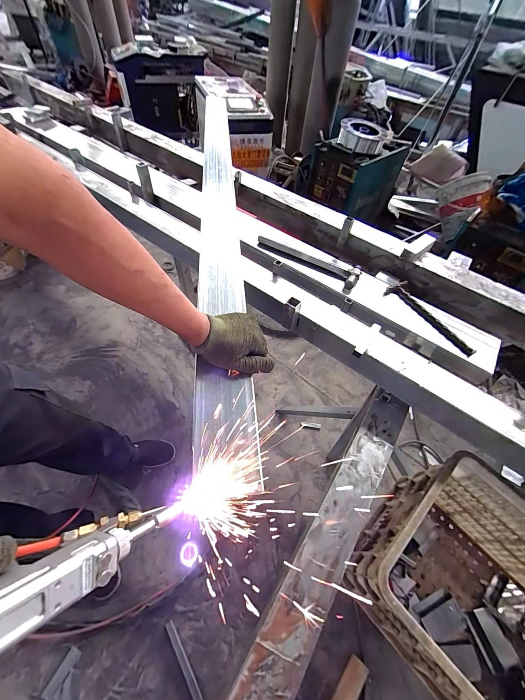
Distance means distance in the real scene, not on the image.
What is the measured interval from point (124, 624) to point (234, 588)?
341mm

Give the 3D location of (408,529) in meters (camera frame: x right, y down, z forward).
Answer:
(0.276, 0.338, 0.514)

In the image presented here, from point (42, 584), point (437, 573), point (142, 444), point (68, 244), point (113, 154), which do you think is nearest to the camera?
point (42, 584)

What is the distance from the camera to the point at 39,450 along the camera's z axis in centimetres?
61.2

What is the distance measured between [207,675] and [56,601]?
98.0cm

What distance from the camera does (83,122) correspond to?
1.398 meters

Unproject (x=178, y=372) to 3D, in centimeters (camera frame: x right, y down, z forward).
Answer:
(-42.7, 11.3, 139.6)

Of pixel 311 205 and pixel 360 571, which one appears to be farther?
pixel 311 205

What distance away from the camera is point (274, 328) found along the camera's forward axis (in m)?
1.579

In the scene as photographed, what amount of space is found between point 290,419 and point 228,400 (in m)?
0.869

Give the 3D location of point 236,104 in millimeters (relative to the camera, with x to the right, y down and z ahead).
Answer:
(-176, -1664, 1843)

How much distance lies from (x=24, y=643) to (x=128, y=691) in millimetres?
337

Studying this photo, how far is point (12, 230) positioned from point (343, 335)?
581mm

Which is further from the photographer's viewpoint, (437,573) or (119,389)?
(119,389)

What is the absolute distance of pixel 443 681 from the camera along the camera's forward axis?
49.5 centimetres

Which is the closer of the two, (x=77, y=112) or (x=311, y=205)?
(x=311, y=205)

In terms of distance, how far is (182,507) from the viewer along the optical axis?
34.9 centimetres

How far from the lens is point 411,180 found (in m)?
2.202

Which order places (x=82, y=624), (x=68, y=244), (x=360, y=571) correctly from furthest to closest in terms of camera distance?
(x=82, y=624), (x=360, y=571), (x=68, y=244)

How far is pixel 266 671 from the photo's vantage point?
392mm

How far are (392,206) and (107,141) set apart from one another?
73.83 inches

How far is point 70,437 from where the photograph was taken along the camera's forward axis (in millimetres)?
677

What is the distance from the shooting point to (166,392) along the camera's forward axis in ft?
4.344
